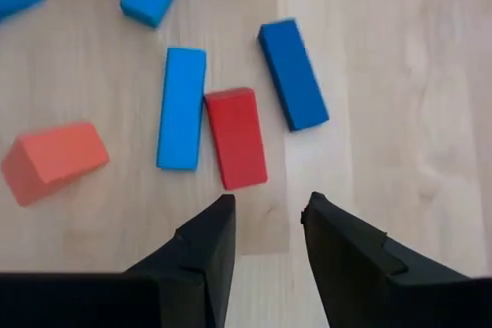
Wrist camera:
length of the small red block at (57, 153): 5.9 centimeters
breadth of the blue block at (279, 37): 2.6 centimeters
width (the small red block at (57, 153)): 3.3 centimeters
length estimate for the blue block at (279, 37): 7.1 centimeters
